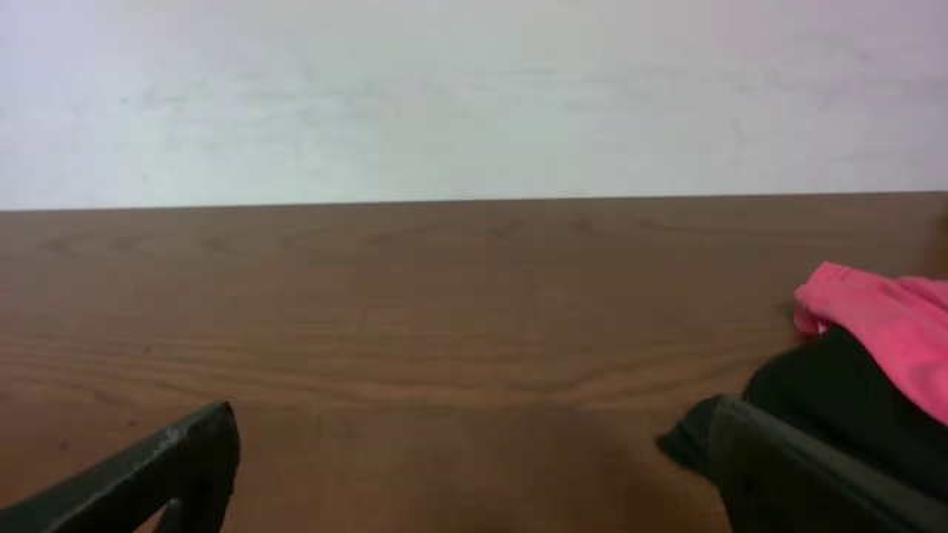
| required lateral move for the red garment seen at (889,319) | right |
| distance, fingertips to the black garment seen at (837,400) | 288 millimetres |
| sensor-to-red garment seen at (889,319) distance | 308 millimetres |
